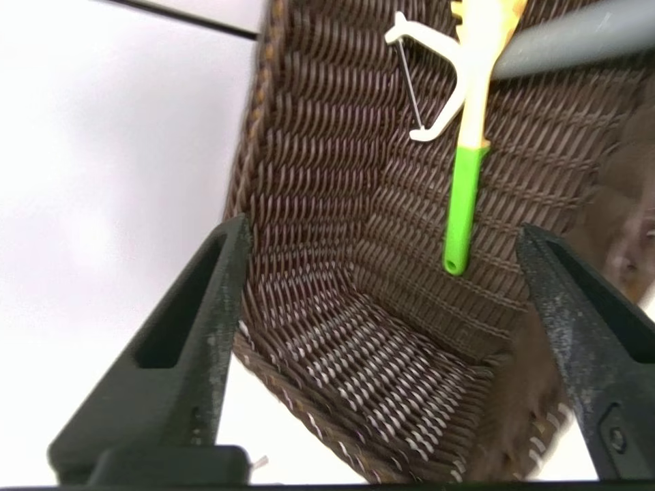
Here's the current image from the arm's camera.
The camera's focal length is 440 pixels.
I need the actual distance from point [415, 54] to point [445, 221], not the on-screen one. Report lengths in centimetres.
Close to 10.2 cm.
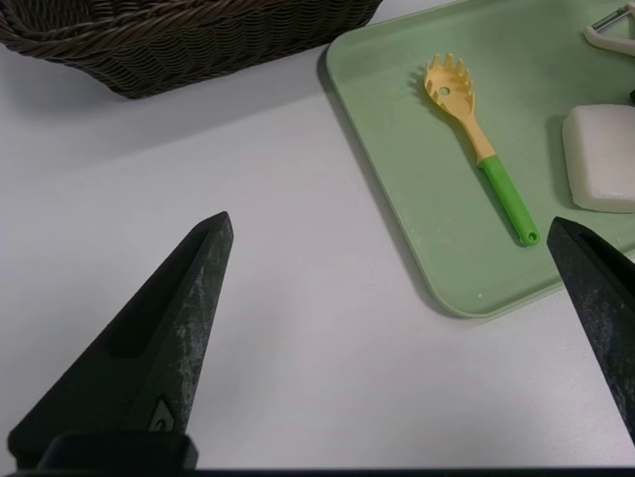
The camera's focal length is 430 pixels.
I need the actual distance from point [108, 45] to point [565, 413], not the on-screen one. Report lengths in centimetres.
Close to 37.6 cm.
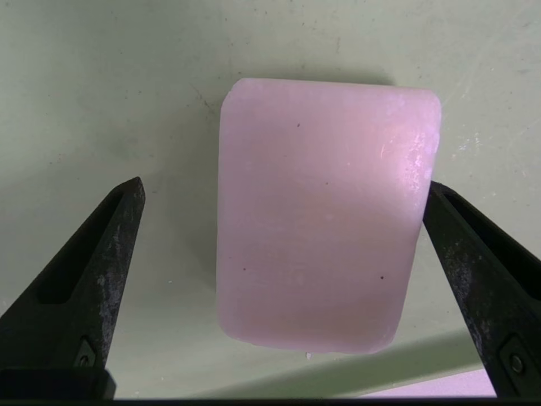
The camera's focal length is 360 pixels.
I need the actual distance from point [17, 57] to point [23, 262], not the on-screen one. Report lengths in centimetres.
Close to 7.9 cm.
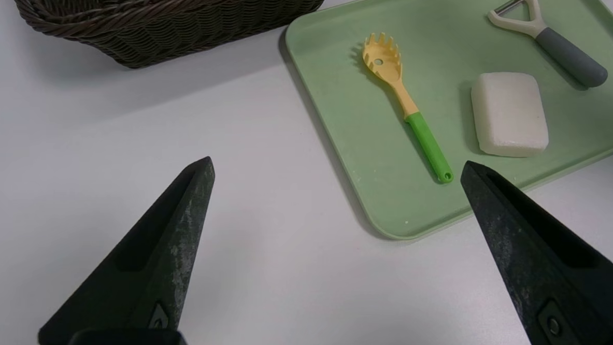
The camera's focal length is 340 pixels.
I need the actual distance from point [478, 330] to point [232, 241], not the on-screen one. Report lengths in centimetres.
Close to 22.5 cm.
